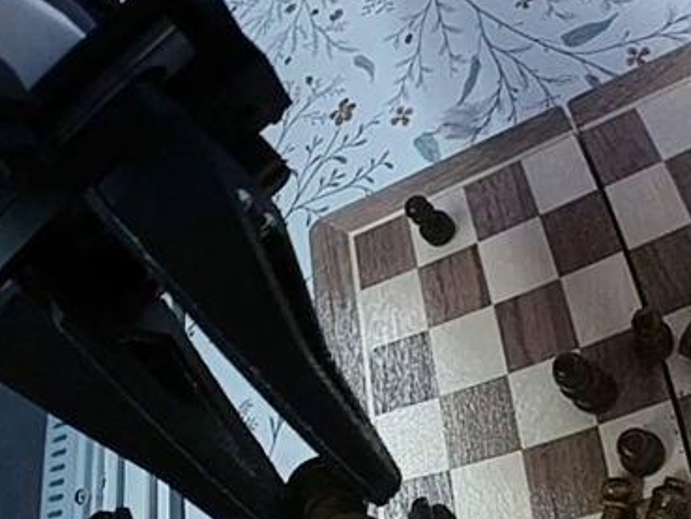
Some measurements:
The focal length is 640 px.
Question: Is it pixel (x=489, y=107) or pixel (x=246, y=358) that's farther from the camera?
Answer: pixel (x=489, y=107)

Question: How far does the camera sit from pixel (x=321, y=182)? Give it in inches.
Answer: roughly 14.9 inches

Question: What depth would a depth sensor at the camera report for pixel (x=517, y=371)? Give it in inches.
Answer: roughly 9.5 inches

Question: Which sits further from the lens, pixel (x=575, y=476) or pixel (x=566, y=137)?
Answer: pixel (x=566, y=137)

Question: What's the depth to pixel (x=626, y=444)? Give it in inches.
Answer: roughly 7.8 inches

Question: Checking: how far is pixel (x=321, y=182) from pixel (x=246, y=358)? Give it in inches.
Answer: roughly 11.0 inches

